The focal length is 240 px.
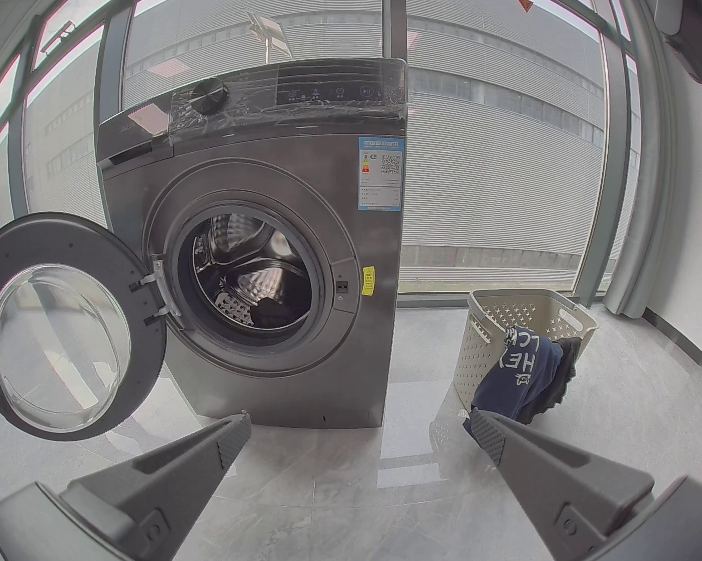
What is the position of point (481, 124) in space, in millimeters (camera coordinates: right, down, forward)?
(645, -794, 968)

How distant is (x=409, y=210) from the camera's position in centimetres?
115.3

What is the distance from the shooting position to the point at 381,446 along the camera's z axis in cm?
56.6

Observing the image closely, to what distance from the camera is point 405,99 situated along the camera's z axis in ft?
0.944

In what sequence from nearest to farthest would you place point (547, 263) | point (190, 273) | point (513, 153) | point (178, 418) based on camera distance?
point (190, 273) < point (178, 418) < point (513, 153) < point (547, 263)

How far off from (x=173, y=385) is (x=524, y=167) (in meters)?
1.960

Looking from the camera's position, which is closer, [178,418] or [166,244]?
[166,244]

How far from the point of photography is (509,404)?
424 mm

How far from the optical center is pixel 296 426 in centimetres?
59.9

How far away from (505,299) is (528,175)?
2.939 ft

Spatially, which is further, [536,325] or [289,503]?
[536,325]

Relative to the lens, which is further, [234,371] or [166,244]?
[234,371]

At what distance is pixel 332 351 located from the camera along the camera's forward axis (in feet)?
1.584

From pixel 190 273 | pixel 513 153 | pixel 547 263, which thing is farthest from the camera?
pixel 547 263

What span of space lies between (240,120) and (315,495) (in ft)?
2.560

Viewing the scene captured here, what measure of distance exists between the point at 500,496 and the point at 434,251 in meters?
1.116

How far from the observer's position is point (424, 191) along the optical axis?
1115mm

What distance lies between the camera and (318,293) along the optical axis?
1.401 feet

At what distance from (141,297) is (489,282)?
5.231 feet

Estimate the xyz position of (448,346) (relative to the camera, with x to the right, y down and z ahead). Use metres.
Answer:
(0.429, 0.288, 0.962)

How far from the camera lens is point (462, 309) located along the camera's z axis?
1.261 metres

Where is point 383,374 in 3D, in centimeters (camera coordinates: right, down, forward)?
(7.4, 21.3, 50.9)

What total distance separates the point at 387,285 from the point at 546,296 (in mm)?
677
